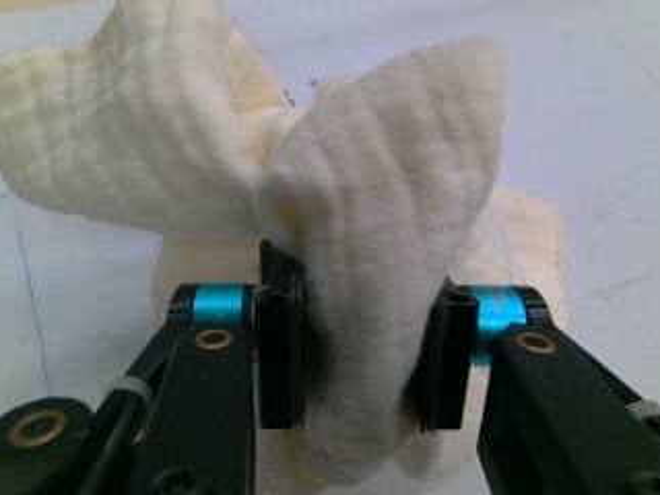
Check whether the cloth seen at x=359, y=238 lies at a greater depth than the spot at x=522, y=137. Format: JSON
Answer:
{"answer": false}
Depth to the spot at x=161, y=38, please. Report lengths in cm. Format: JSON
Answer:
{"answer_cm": 9.5}
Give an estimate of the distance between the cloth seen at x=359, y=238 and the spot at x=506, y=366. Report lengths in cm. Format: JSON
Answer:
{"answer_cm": 3.2}
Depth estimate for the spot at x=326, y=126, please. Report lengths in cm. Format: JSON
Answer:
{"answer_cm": 8.3}
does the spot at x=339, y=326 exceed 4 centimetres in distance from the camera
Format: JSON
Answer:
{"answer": true}
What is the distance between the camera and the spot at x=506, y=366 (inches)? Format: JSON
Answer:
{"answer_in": 2.8}
